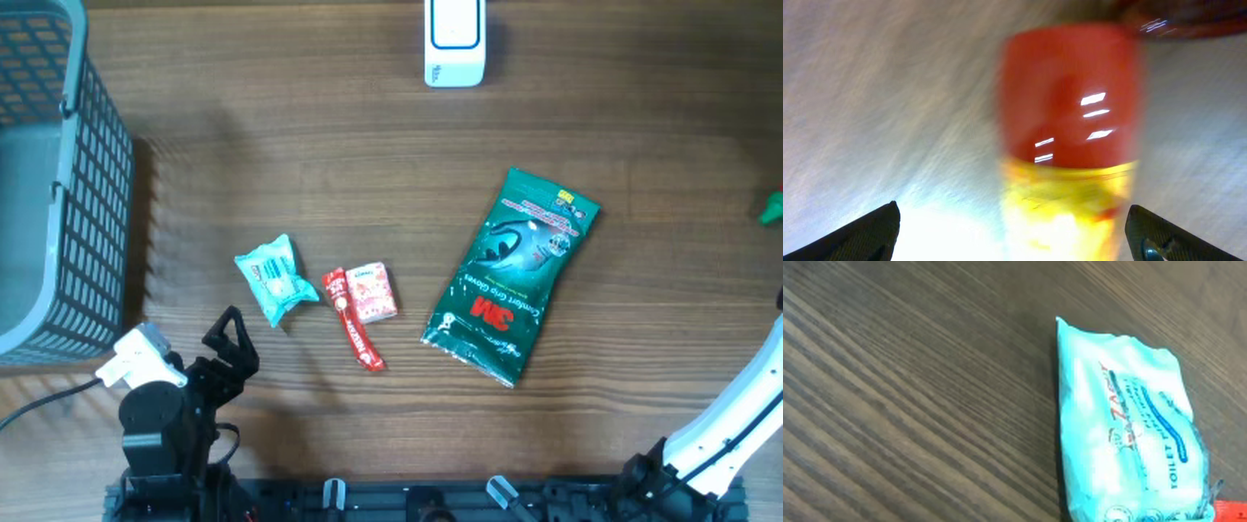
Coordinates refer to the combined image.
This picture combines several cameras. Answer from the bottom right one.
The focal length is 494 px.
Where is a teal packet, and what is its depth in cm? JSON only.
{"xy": [1125, 431], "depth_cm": 21.3}
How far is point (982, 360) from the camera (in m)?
0.232
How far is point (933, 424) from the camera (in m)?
0.207
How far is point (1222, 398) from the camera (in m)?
0.316
